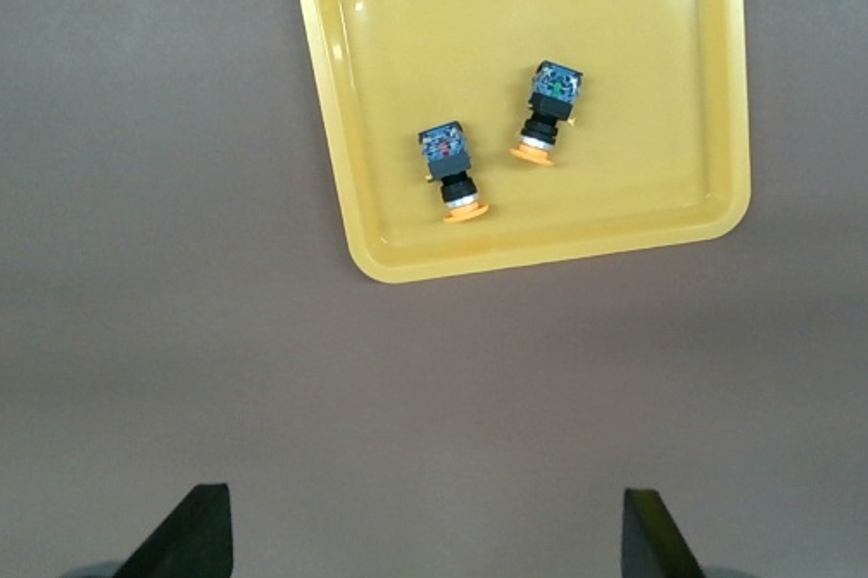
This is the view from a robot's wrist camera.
[request] how far is the yellow tray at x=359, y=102 in front of gripper along the direction its pointing
(in centimetres) A rough figure will do.
[reply] 40 cm
[request] Move the end effector until it points at the yellow tray — how far in each direction, sideways and vertical? (in centimetres) A rough figure will do.
[reply] left by 8 cm and up by 14 cm
